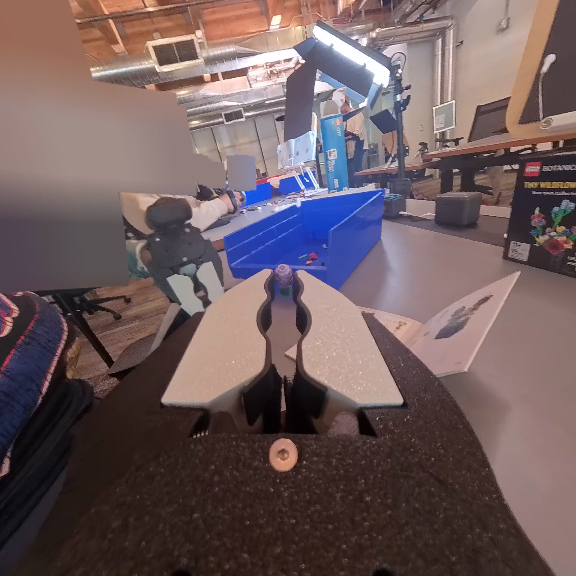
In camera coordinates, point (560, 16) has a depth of 12.6 inches.
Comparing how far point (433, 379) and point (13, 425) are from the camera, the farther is point (13, 425).
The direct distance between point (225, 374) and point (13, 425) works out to 9.2 inches.
